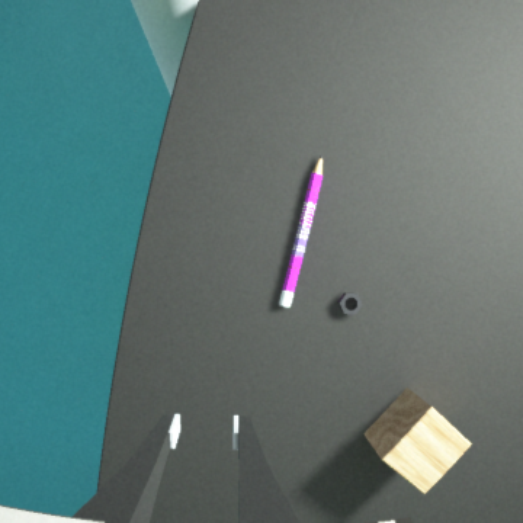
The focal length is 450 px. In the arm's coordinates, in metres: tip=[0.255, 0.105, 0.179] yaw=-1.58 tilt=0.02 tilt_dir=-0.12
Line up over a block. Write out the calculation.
Block: pixel (416, 440)
Going straight down, the gripper lands at: (222, 326)
Gap right in the image ≈ 0.143 m
Gap up in the image ≈ -0.080 m
Image right, in the arm's axes = (cos(yaw), sin(yaw)) = (cos(-1.58), sin(-1.58)) = (-0.009, -1.000)
Image up, in the arm's axes = (-sin(yaw), cos(yaw)) = (1.000, -0.009)
Move = gap right · image right + gap up · image up = 0.143 · (-0.009, -1.000) + (-0.080) · (1.000, -0.009) = (-0.081, -0.142) m
Goal = tip + move = (0.255, 0.105) + (-0.081, -0.142) = (0.174, -0.037) m
Distance to move = √((-0.081)² + (-0.142)²) = 0.163 m
Lined up before moving (within 0.02 m)? 0.163 ≥ 0.02, so no
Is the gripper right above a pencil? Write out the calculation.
Pencil: pixel (301, 234)
Going straight down, the gripper lands at: (222, 326)
Gap right in the image ≈ 0.059 m
Gap up in the image ≈ 0.072 m
Image right, in the arm's axes = (cos(yaw), sin(yaw)) = (cos(-1.58), sin(-1.58)) = (-0.009, -1.000)
Image up, in the arm's axes = (-sin(yaw), cos(yaw)) = (1.000, -0.009)
Move = gap right · image right + gap up · image up = 0.059 · (-0.009, -1.000) + 0.072 · (1.000, -0.009) = (0.071, -0.060) m
Goal = tip + move = (0.255, 0.105) + (0.071, -0.060) = (0.326, 0.045) m
Distance to move = √(0.071² + (-0.060)²) = 0.093 m
Lined up (within 0.02 m)? 0.093 ≥ 0.02, so no
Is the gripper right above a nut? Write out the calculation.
Nut: pixel (356, 302)
Going straight down, the gripper lands at: (222, 326)
Gap right in the image ≈ 0.104 m
Gap up in the image ≈ 0.019 m
Image right, in the arm's axes = (cos(yaw), sin(yaw)) = (cos(-1.58), sin(-1.58)) = (-0.009, -1.000)
Image up, in the arm's axes = (-sin(yaw), cos(yaw)) = (1.000, -0.009)
Move = gap right · image right + gap up · image up = 0.104 · (-0.009, -1.000) + 0.019 · (1.000, -0.009) = (0.018, -0.104) m
Goal = tip + move = (0.255, 0.105) + (0.018, -0.104) = (0.273, 0.001) m
Distance to move = √(0.018² + (-0.104)²) = 0.106 m
Lined up (within 0.02 m)? 0.106 ≥ 0.02, so no
